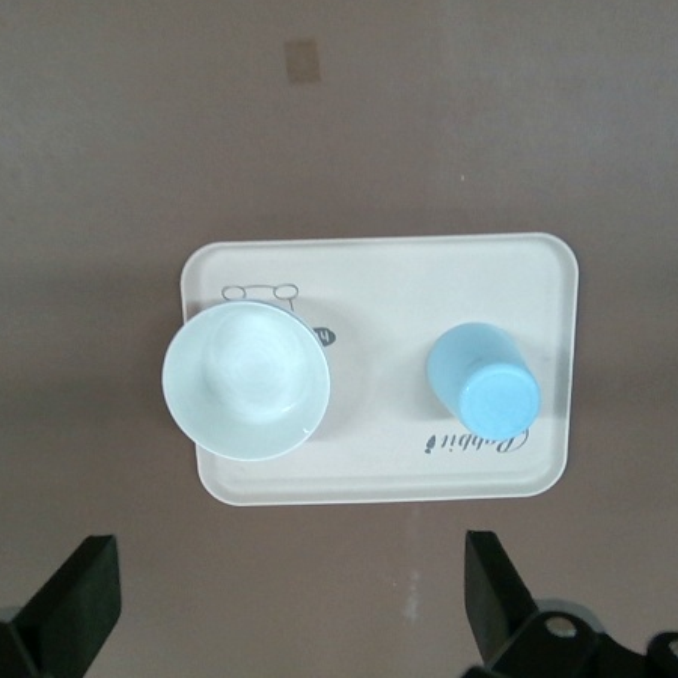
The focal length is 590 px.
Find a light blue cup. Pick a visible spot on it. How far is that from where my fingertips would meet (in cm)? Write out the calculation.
Where the fingertips would meet: pixel (295, 543), depth ≈ 16.4 cm
Light blue cup: pixel (479, 377), depth ≈ 38.6 cm
Forward = object depth − fingertip depth = 38.6 − 16.4 = 22.2 cm
Right of the fingertips ≈ 10.8 cm
Down from the fingertips ≈ -2.6 cm
Straight-line distance = √(forward² + right² + down²) = √(22.2² + 10.8² + (-2.6)²) = 24.8 cm
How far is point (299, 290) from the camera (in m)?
0.458
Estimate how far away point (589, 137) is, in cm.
43.3
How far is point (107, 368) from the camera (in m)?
0.474
